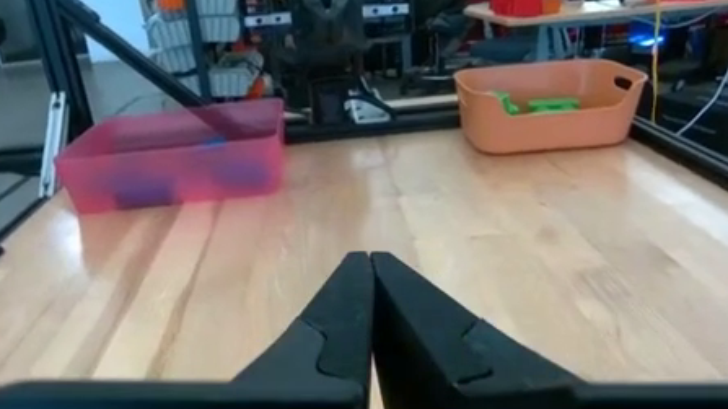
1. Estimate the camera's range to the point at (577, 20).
It's about 229.5 cm away.
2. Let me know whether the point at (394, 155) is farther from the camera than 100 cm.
no
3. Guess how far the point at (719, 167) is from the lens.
Its depth is about 52.6 cm.
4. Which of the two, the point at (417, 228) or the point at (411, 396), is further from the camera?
The farther one is the point at (417, 228).
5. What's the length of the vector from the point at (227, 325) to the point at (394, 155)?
I get 34.9 cm.
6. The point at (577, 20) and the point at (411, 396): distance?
~252.9 cm
